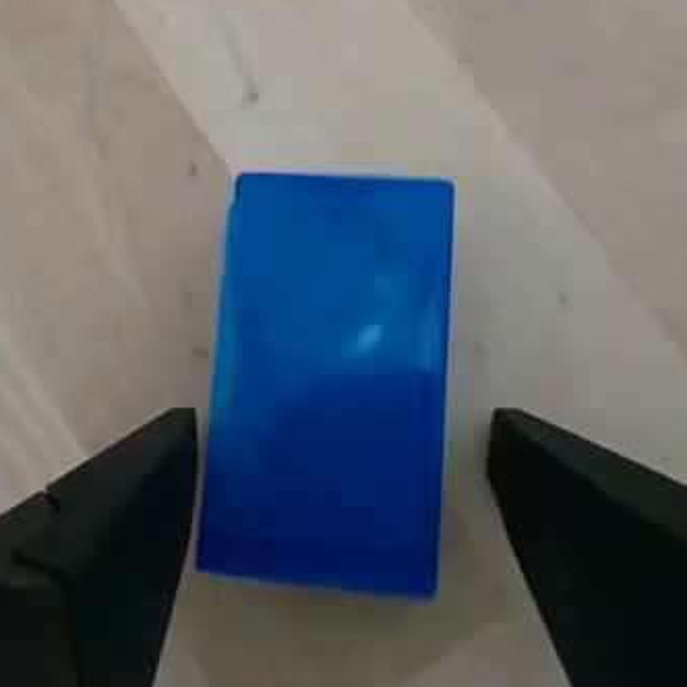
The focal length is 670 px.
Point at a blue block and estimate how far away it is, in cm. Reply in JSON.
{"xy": [323, 479], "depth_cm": 8.6}
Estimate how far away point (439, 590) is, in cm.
10.5
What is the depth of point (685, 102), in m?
0.117
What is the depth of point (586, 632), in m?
0.079
